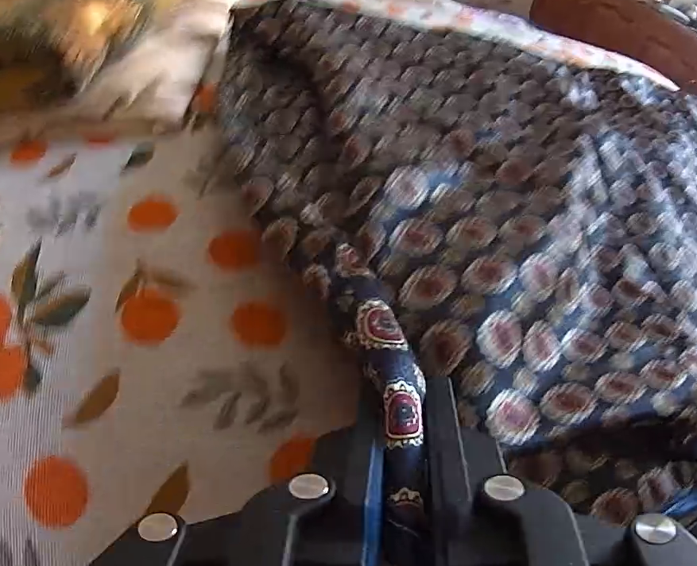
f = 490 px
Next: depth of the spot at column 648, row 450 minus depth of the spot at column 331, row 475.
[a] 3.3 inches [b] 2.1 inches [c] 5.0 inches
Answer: b
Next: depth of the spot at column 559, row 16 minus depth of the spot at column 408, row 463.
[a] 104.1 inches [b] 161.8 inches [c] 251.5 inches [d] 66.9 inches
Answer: d
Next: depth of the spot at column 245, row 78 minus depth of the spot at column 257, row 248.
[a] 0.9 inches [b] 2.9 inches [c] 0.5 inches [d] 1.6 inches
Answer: b
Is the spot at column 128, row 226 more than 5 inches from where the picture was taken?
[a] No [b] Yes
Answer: b
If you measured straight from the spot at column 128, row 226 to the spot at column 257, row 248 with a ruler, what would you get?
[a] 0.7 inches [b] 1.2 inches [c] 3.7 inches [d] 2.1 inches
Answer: d
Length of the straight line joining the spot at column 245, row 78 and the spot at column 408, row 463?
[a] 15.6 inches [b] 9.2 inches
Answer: b
